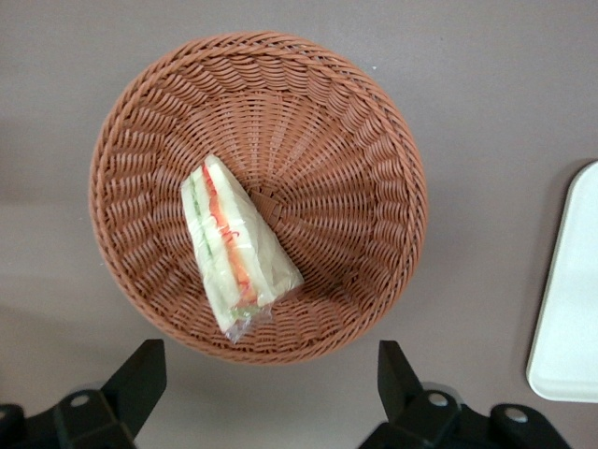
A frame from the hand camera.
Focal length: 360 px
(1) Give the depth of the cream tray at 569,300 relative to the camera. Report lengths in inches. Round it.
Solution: 15 inches
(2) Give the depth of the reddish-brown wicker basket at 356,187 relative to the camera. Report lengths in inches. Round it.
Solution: 13 inches
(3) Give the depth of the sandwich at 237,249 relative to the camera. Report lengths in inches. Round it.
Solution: 11 inches
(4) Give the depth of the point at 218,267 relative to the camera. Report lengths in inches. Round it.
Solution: 11 inches
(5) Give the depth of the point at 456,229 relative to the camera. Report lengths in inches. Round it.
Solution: 14 inches
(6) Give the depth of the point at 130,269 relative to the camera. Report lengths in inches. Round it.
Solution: 13 inches
